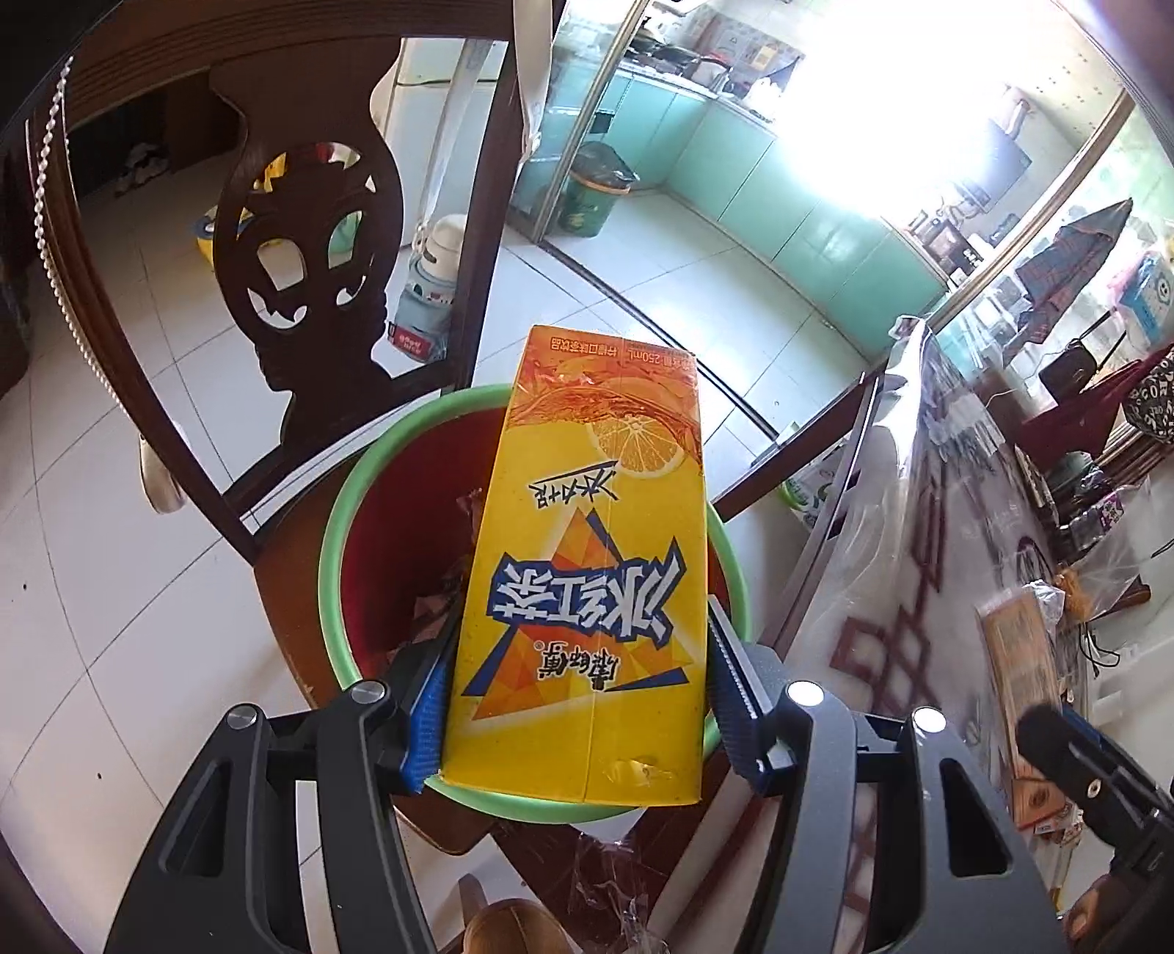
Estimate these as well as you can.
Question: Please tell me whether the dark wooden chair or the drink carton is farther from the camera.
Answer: dark wooden chair

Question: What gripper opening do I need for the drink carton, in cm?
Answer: 5.3

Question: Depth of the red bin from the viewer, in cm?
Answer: 26.2

